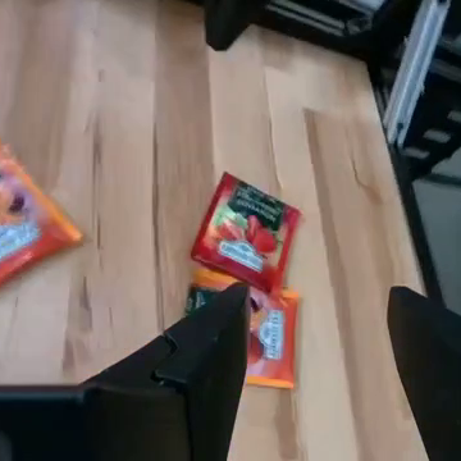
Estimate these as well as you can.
Operator: Find the true width of the red strawberry sachet seen at (241,247). [mm] Reply in plain English.
Robot: About 65mm, judging by the image.
